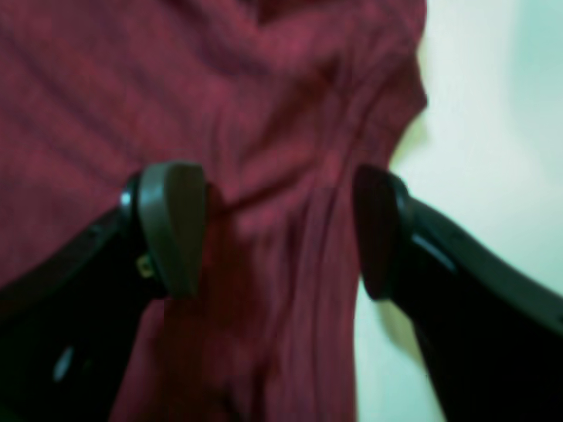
(1) If I'm looking through this camera, how far away is point (130, 149)? In metres, please.
Solution: 0.109 m
(2) Say whether point (118, 140) is located less than 0.05 m from the camera that shot this. True or false?
Solution: false
(3) Find the depth of point (423, 78). In metres, please.
Solution: 0.129 m
(4) How far off is point (176, 340) from whoever took this picture? In metres, please.
Solution: 0.104 m
(5) Depth reading at point (368, 103)? In metres, please.
Solution: 0.118 m
